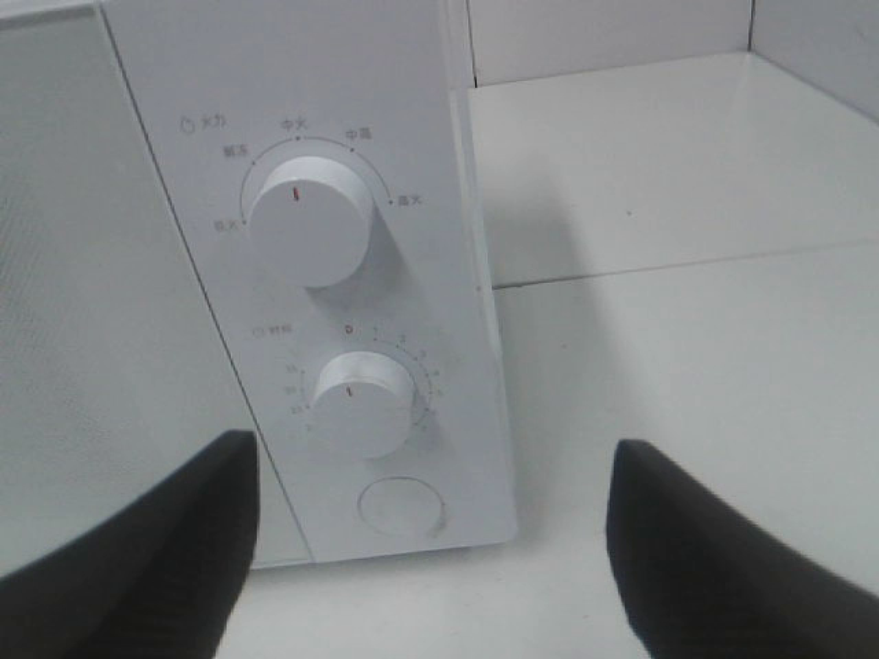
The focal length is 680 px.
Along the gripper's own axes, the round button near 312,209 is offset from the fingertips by 3.6 centimeters to the left, 2.6 centimeters up and 10.0 centimeters forward.
